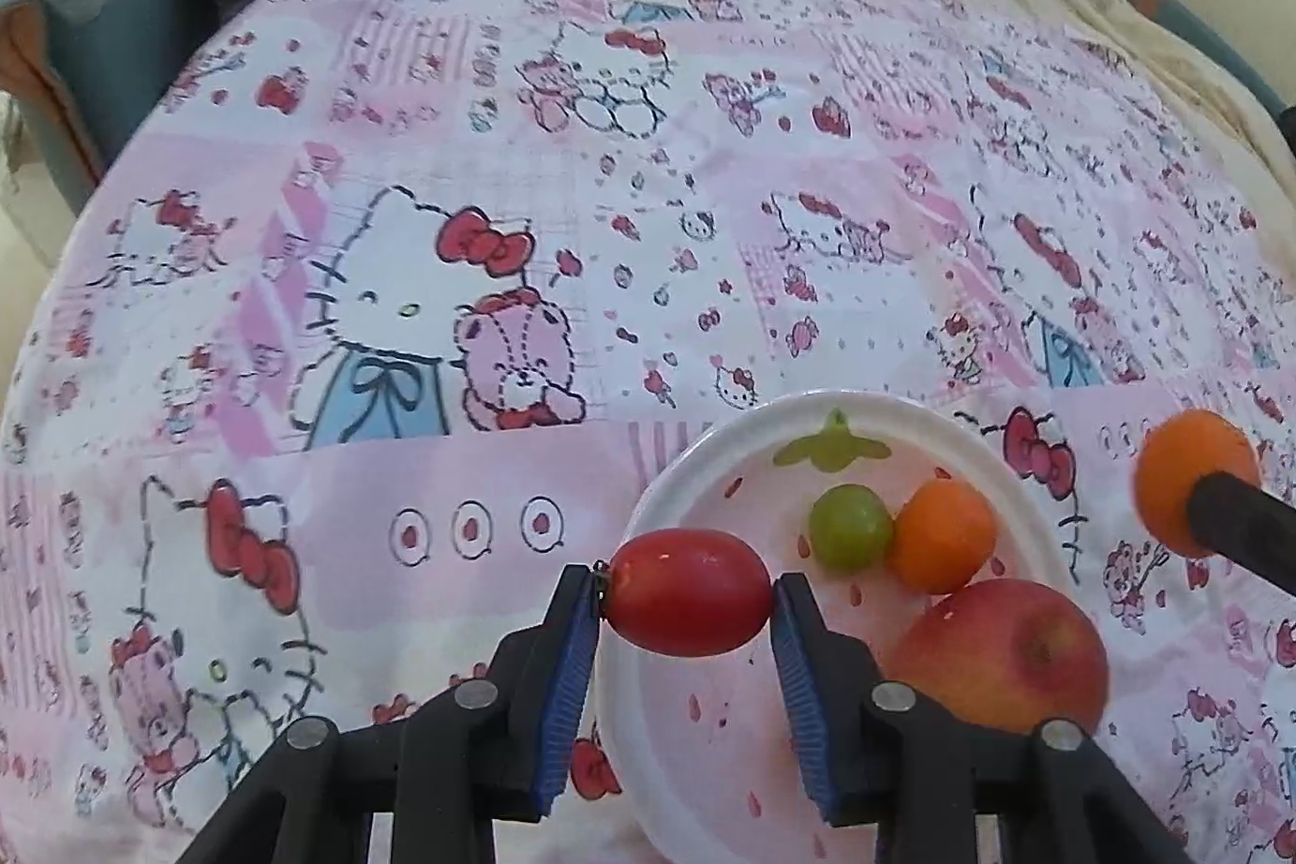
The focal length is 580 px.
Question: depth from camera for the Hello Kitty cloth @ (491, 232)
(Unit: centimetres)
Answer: It's 22.8 centimetres away.

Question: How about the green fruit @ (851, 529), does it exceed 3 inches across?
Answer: No

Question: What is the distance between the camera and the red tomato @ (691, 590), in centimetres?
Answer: That's 10.8 centimetres.

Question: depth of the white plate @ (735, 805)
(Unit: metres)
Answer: The camera is 0.167 metres from the white plate @ (735, 805).

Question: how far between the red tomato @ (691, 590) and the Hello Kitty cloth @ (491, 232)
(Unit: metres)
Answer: It's about 0.188 metres.

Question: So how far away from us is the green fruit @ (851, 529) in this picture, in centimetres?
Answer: That's 19.6 centimetres.

